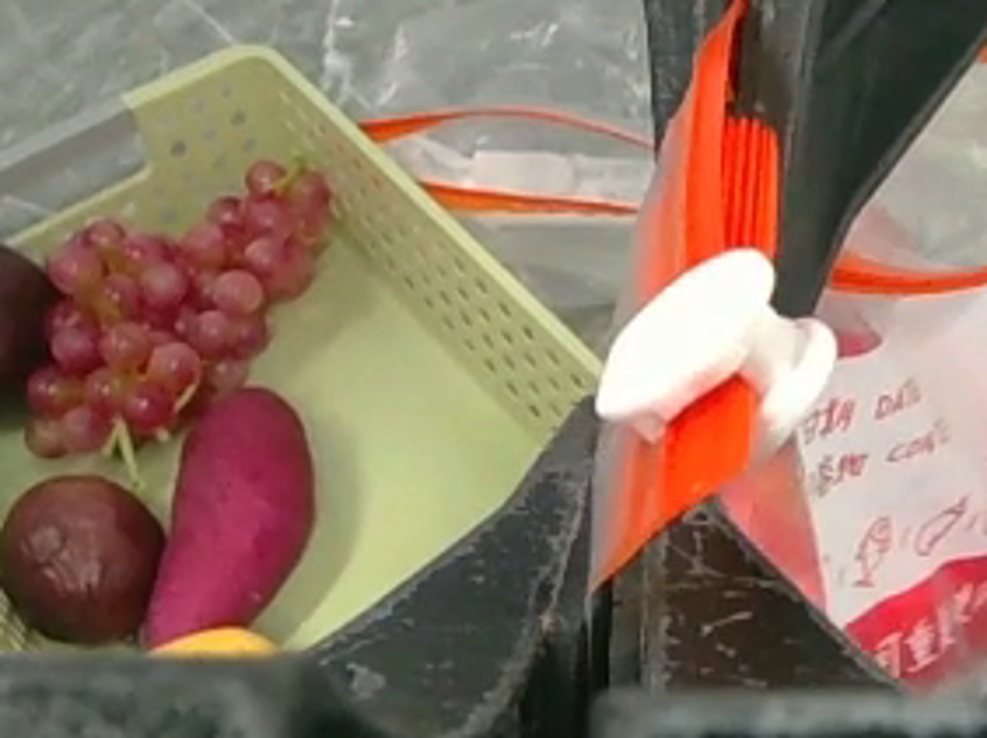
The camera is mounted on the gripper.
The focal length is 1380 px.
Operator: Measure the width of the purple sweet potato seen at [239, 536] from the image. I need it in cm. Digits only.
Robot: 4.8
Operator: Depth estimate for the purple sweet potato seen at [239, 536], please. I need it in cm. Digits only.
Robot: 48.2
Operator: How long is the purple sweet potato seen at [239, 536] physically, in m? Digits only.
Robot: 0.091
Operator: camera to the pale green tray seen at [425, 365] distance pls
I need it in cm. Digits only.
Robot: 58.1
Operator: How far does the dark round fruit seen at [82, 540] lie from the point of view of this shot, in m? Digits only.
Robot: 0.472
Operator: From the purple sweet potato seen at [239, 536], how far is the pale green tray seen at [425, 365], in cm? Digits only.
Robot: 12.2
